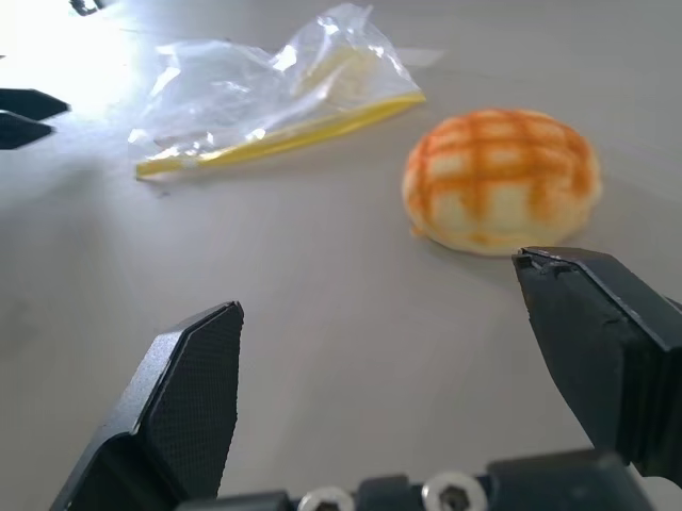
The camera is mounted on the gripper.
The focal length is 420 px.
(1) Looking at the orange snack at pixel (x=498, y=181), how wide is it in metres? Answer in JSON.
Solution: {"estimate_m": 0.088}
